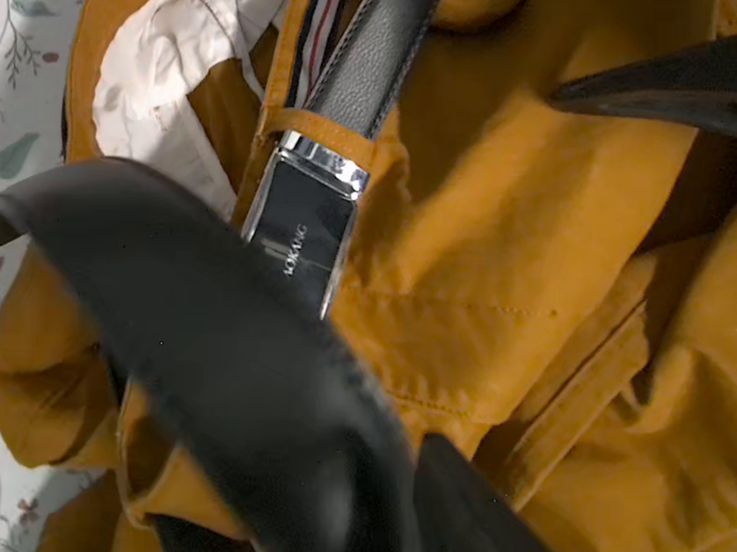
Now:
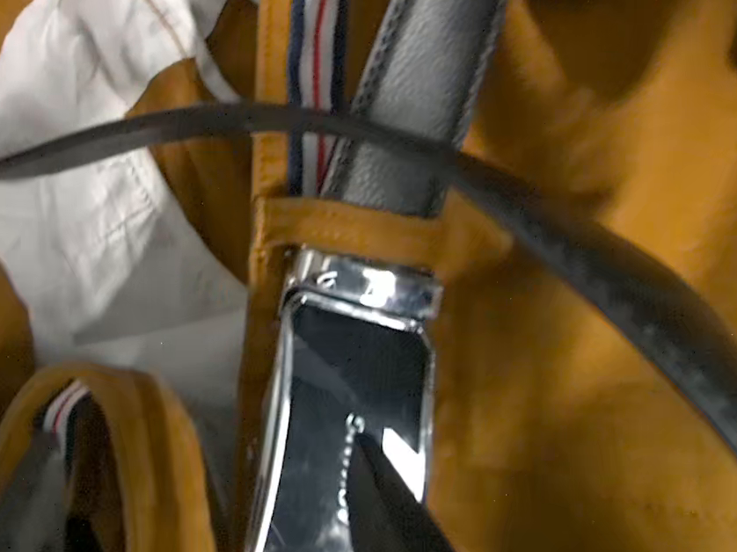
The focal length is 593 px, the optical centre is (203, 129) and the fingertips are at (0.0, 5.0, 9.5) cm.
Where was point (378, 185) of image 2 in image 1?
[340, 108]
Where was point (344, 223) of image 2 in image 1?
[315, 124]
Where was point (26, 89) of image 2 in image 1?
[125, 65]
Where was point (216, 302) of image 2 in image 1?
[222, 196]
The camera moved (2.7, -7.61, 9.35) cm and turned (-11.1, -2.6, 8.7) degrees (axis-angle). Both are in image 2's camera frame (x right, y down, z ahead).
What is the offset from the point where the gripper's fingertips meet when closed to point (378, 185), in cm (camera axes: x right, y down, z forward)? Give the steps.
Match in image 1: (340, 108)
Lens distortion: small
Without the rotation = (340, 108) rotated by (11.1, 2.6, -8.7) degrees = (359, -34)
Shift in y = -34 − 185 = -219 px
Pixels from centre = -34 − 129 = -163 px
Depth = (focal length × move down − pixels from centre × move ahead) ÷ shift = (593 × (-7.61) − (-163) × 9.35) ÷ (-219) = (-4512.73 − (-1524.05)) ÷ (-219) = -2988.68 ÷ (-219) = 13.6 cm
Right of the camera = (x − centre x) × depth ÷ focal length = (378 − 203) × 13.6 ÷ 593 = 4.0 cm
Down from the camera = (y − centre y) × depth ÷ focal length = (185 − 129) × 13.6 ÷ 593 = 1.3 cm
Offset = (right, down, depth) − fingertips = (4.0, 1.3, 13.6) − (0.0, 5.0, 9.5) = (4.0, -3.7, 4.1) cm
Between the fingers? no
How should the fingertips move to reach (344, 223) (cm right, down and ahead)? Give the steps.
Match in image 1: (315, 124)
Lens distortion: small
Without the rotation = (315, 124) rotated by (11.1, 2.6, -8.7) degrees = (335, -13)
Shift in y = -13 − 223 = -236 px
Pixels from centre = -13 − 129 = -142 px
Depth = (focal length × move down − pixels from centre × move ahead) ÷ shift = (593 × (-7.61) − (-142) × 9.35) ÷ (-236) = (-4512.73 − (-1327.7)) ÷ (-236) = -3185.03 ÷ (-236) = 13.5 cm
Right of the camera = (x − centre x) × depth ÷ focal length = (344 − 203) × 13.5 ÷ 593 = 3.2 cm
Down from the camera = (y − centre y) × depth ÷ focal length = (223 − 129) × 13.5 ÷ 593 = 2.1 cm
Offset = (right, down, depth) − fingertips = (3.2, 2.1, 13.5) − (0.0, 5.0, 9.5) = (3.2, -2.9, 4.0) cm
Between the fingers? no
